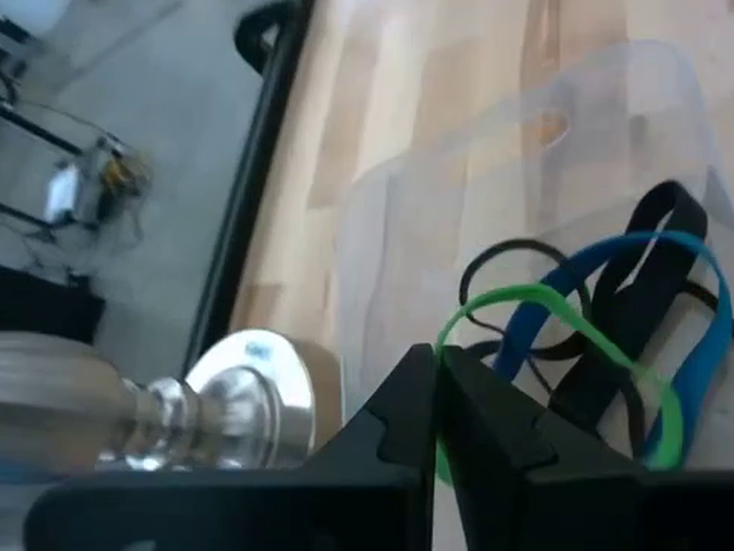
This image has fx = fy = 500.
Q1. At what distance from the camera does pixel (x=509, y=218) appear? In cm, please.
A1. 25.9 centimeters.

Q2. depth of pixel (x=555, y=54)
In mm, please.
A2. 279 millimeters.

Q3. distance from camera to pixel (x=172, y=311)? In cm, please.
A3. 205.6 centimeters.

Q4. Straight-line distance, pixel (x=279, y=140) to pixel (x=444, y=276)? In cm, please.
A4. 22.5 centimeters.

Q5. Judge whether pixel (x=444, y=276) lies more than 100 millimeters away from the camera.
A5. Yes.

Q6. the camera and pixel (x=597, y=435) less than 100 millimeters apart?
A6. No.

